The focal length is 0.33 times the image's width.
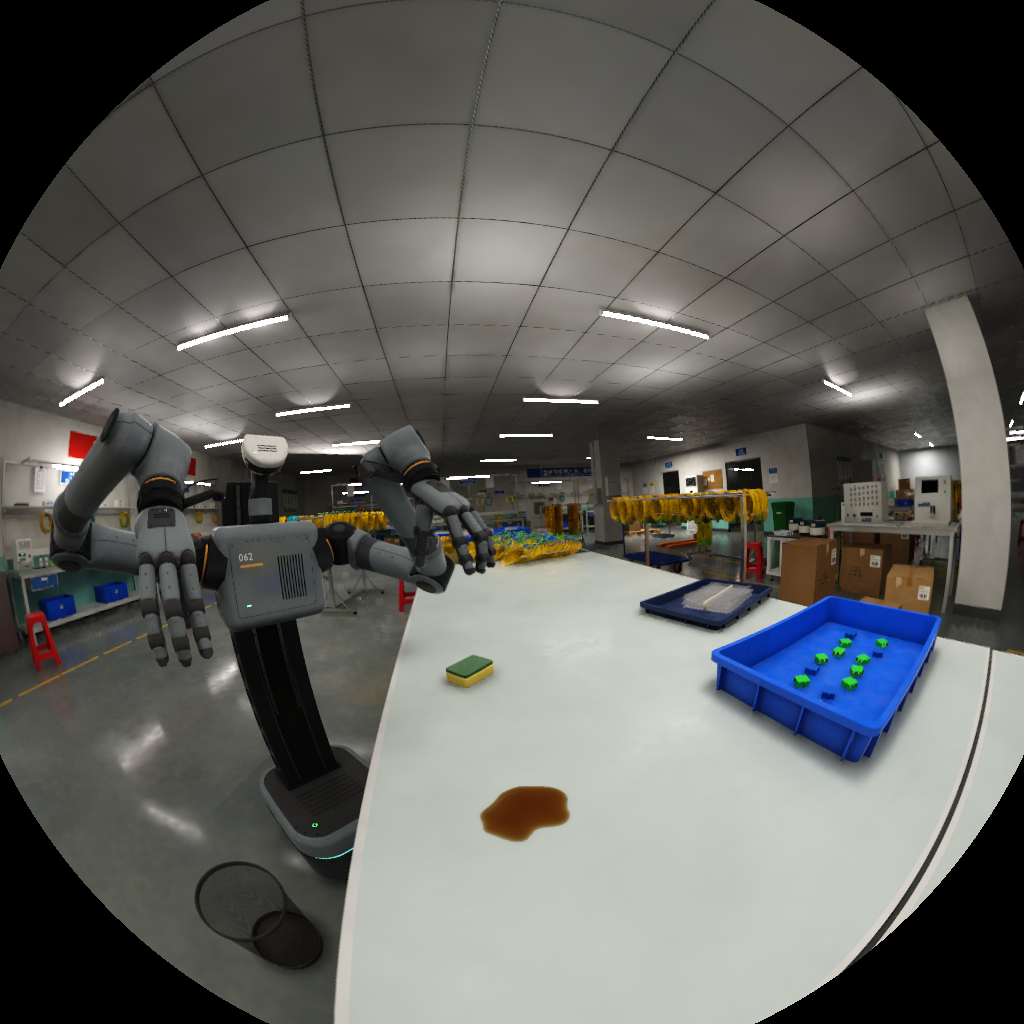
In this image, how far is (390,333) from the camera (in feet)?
8.46

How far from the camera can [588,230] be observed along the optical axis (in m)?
1.47

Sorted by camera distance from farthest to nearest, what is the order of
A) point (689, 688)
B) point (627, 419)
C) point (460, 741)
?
1. point (627, 419)
2. point (689, 688)
3. point (460, 741)

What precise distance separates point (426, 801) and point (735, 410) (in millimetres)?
6990

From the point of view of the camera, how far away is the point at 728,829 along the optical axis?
207 mm

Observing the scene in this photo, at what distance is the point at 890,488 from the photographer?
24.213ft

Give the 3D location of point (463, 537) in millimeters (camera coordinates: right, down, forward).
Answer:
(-69, 36, 481)

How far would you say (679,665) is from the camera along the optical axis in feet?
2.13

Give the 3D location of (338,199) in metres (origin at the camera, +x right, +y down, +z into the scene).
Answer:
(-0.855, -1.541, 1.020)

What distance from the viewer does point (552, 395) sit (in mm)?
4746

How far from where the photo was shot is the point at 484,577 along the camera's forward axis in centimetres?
182.2

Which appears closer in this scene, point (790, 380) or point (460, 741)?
point (460, 741)

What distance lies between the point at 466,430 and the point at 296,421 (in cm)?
330.0

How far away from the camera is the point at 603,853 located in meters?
0.23

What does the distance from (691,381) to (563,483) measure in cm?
945.1

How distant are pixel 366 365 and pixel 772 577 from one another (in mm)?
5413

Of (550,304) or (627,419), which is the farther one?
(627,419)

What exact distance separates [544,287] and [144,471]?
2541mm

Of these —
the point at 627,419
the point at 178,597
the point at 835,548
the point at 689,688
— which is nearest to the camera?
the point at 178,597

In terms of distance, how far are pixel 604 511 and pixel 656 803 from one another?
8.30 m

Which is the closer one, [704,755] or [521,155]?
[704,755]

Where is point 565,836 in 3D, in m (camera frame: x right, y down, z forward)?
(0.061, 0.368, 0.260)

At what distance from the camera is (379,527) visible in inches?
175.06
